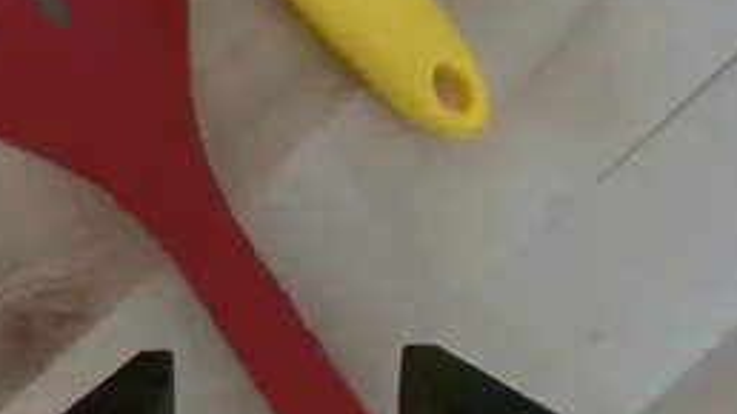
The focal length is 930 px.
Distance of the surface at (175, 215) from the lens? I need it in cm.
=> 14.7cm
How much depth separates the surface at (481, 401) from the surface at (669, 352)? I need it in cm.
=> 10.2cm
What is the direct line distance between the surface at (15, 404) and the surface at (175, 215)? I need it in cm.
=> 4.4cm
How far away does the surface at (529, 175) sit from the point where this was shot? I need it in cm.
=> 17.8cm
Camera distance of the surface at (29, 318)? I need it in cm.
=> 15.0cm
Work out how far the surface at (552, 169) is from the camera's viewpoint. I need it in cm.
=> 17.9cm
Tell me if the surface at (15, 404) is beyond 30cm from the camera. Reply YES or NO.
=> NO
